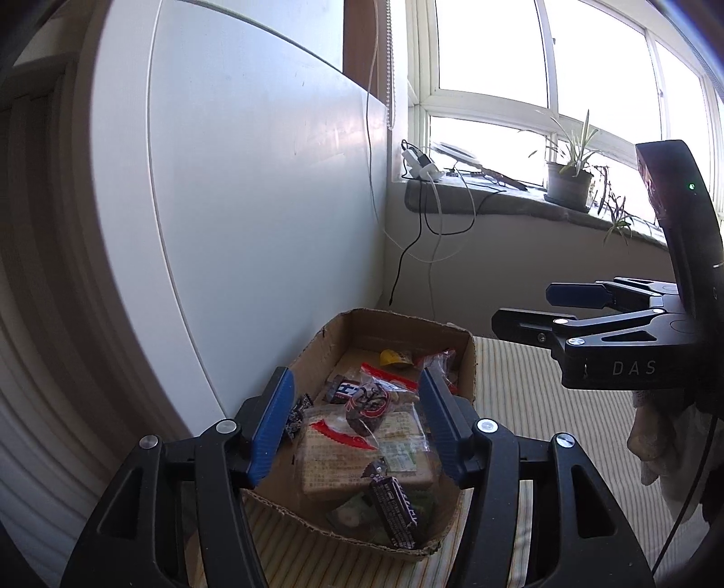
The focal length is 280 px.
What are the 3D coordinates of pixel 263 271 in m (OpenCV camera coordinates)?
(-0.084, -0.026, 0.241)

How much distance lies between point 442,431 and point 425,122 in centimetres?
144.4

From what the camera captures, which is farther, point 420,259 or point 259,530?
point 420,259

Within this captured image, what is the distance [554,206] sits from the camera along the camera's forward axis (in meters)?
0.541

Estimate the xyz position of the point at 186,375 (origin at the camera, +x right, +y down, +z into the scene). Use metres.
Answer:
(-0.113, 0.050, 0.156)

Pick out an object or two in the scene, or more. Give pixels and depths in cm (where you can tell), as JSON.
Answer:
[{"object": "potted plant", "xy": [568, 179], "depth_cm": 51.8}, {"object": "window", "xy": [534, 86]}]

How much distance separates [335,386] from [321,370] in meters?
0.026

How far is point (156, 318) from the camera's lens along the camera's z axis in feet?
0.420

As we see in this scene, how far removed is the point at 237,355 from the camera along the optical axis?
0.220m

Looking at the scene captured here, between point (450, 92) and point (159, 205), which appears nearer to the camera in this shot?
point (159, 205)

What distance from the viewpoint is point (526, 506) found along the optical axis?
0.545 feet

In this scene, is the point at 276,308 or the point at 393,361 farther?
the point at 393,361

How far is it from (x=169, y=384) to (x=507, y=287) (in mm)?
731

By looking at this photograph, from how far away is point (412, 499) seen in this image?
0.559 feet

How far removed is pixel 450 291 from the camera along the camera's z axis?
70.1 cm

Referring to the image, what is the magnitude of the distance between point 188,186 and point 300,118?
163 millimetres

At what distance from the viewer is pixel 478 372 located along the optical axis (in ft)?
1.110

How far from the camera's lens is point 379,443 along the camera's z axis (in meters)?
0.208
